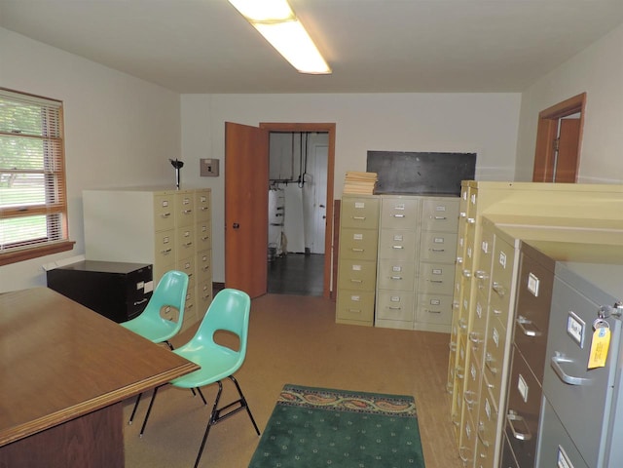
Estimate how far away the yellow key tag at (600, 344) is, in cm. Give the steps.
Endpoints: (604, 320), (596, 369)
Real size ≈ 10.2 cm
Size in the image = sqrt((604 - 596)^2 + (369 - 320)^2) = 50 px
Focal length ≈ 430 px
Depth = focal length * real size / size in the image = 430 * 10.2 / 50 = 87.7 cm
